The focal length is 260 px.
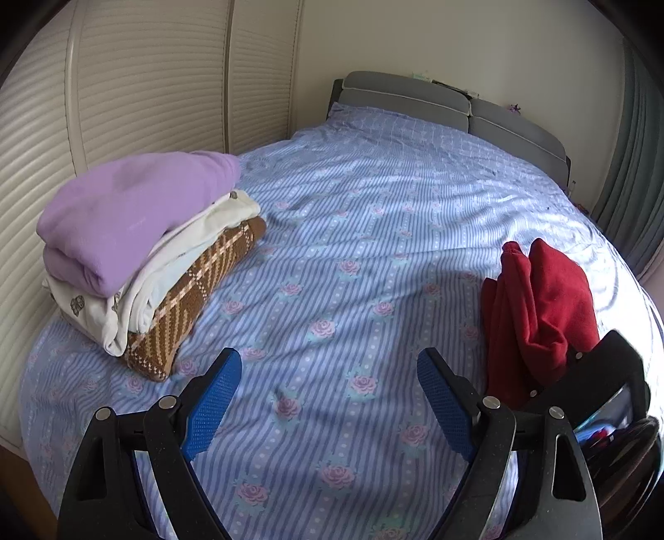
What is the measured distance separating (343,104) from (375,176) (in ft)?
4.228

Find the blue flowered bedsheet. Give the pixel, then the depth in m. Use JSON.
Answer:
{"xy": [352, 249], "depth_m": 0.322}

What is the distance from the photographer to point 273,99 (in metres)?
1.489

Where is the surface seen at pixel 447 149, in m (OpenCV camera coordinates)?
(0.555, -0.618, 0.975)

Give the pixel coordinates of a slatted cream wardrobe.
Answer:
[145, 83]

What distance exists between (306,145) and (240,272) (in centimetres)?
60.7

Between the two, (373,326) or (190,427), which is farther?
(373,326)

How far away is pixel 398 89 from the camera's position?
130.4 cm

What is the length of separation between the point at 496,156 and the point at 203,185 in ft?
4.744

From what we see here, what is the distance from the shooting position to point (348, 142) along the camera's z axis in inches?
32.28

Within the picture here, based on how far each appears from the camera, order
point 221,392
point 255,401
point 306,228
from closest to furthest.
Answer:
point 221,392, point 255,401, point 306,228

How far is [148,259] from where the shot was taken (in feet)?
0.515

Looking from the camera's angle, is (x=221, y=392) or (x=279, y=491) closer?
(x=221, y=392)

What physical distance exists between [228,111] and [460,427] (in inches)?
62.08

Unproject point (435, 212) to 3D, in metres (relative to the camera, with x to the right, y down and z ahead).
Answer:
(0.197, -0.129, 0.428)

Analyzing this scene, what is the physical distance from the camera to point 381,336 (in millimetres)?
234

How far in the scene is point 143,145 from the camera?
2.371ft

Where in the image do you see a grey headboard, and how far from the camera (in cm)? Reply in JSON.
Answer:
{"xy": [435, 100], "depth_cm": 127.2}

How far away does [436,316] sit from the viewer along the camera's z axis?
0.255m

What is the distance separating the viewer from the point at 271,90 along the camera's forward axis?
1.416 m

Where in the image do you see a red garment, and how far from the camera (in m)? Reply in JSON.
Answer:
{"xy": [539, 308], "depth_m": 0.187}
